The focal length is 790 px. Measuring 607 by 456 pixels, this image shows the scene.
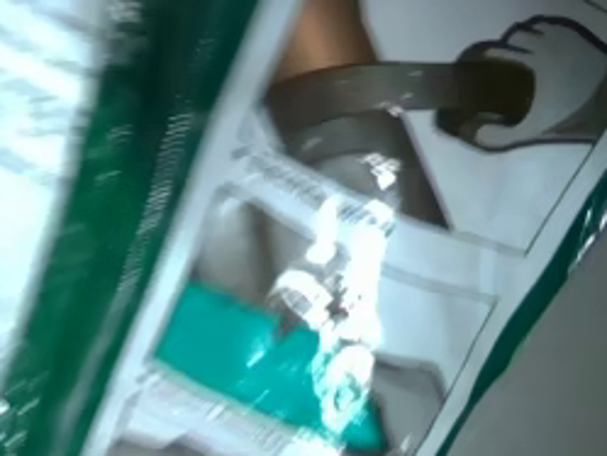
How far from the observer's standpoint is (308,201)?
127 mm

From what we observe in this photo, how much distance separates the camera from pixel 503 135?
119 mm

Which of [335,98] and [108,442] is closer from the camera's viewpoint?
[335,98]

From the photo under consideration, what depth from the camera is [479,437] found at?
0.14 metres

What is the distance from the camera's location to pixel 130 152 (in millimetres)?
129

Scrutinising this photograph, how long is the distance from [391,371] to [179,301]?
0.04m

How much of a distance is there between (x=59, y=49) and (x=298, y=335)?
0.06 metres

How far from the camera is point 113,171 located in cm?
13.0

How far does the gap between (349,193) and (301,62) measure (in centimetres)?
2.2

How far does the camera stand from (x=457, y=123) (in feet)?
0.39

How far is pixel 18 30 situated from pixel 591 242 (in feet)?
0.31

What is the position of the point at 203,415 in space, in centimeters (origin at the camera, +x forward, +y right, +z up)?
(14.6, -1.8, -3.5)

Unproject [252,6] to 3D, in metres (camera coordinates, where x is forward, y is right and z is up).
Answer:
(0.117, -0.007, 0.032)

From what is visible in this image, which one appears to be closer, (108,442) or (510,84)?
(510,84)

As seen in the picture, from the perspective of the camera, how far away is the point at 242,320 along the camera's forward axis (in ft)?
0.45

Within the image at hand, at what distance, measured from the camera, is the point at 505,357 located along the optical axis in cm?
13.6

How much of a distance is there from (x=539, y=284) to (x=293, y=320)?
1.64 inches

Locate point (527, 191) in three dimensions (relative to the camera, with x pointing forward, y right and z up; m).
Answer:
(0.122, 0.035, 0.006)

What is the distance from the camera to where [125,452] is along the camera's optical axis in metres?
0.15
